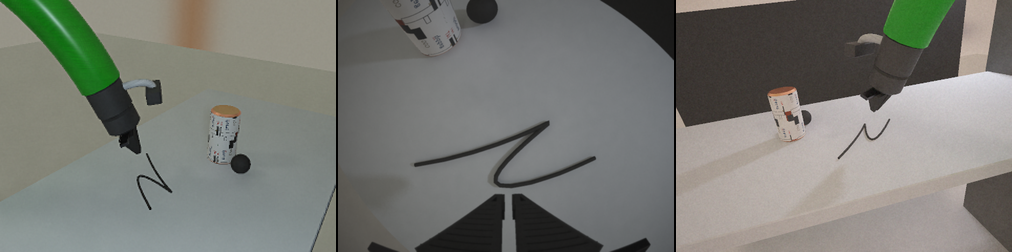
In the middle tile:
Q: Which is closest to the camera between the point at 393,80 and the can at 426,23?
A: The can at 426,23.
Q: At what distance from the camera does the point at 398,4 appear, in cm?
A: 10.3 centimeters.
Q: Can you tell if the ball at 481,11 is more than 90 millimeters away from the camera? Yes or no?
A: Yes.
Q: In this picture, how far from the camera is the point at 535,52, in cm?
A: 19.7 centimeters.
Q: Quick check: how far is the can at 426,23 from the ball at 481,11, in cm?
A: 7.2 centimeters.
